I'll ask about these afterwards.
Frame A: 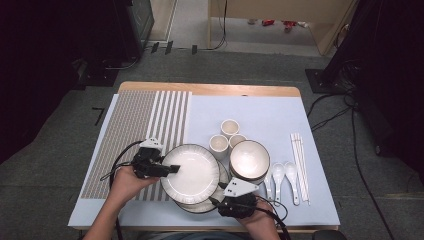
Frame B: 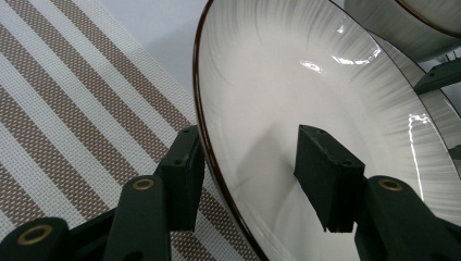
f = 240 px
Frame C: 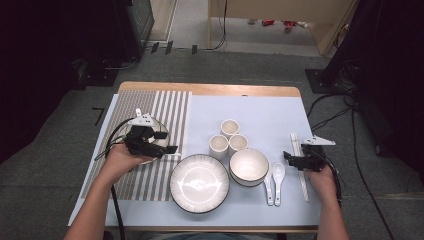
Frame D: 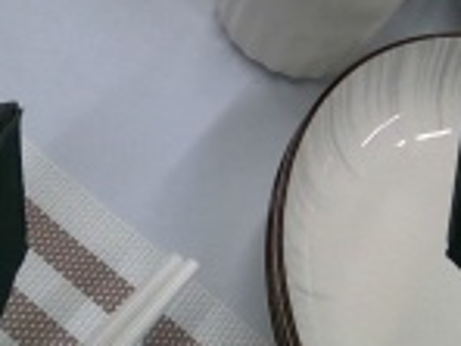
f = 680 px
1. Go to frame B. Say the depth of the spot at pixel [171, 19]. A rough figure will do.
189 mm
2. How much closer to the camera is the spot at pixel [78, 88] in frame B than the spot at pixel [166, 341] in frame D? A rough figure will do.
55 mm
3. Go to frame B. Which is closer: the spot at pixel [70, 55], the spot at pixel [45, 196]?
The spot at pixel [45, 196]
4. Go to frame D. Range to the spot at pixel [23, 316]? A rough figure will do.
192 mm
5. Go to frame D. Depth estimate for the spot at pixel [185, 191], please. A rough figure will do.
226 mm
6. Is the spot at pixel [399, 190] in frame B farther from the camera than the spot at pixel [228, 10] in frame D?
No
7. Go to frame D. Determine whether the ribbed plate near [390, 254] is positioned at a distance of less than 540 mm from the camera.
Yes
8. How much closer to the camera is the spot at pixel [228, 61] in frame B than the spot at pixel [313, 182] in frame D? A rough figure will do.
92 mm
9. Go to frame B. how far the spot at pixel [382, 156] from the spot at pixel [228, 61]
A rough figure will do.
141 mm
